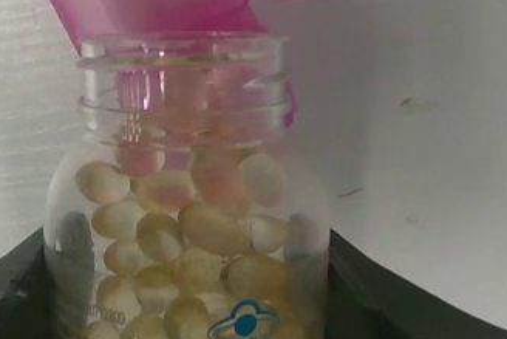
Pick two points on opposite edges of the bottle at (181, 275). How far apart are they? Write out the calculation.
True size ≈ 4.6 cm
Edges: (53, 275), (325, 275)
Size in the image = 325 − 53 = 272 px
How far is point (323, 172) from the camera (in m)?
0.166
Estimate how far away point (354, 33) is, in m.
0.148
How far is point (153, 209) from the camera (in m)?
0.090
